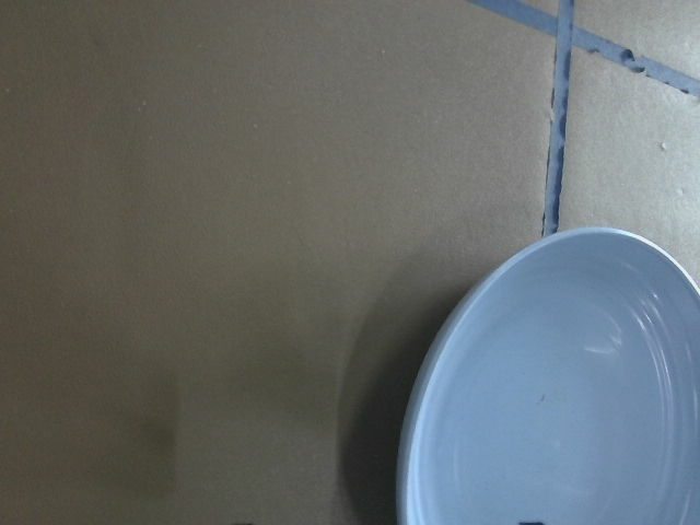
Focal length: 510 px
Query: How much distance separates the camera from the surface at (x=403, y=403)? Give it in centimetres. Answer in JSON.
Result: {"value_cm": 20.9}
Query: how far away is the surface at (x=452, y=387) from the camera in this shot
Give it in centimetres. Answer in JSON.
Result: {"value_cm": 21.0}
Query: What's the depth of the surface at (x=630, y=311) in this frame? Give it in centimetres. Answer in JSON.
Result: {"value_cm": 25.4}
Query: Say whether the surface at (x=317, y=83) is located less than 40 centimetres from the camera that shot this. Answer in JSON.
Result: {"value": true}
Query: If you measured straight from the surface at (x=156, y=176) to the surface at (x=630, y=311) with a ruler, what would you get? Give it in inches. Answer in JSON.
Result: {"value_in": 9.0}
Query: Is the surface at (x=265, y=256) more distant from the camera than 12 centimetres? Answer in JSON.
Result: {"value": true}
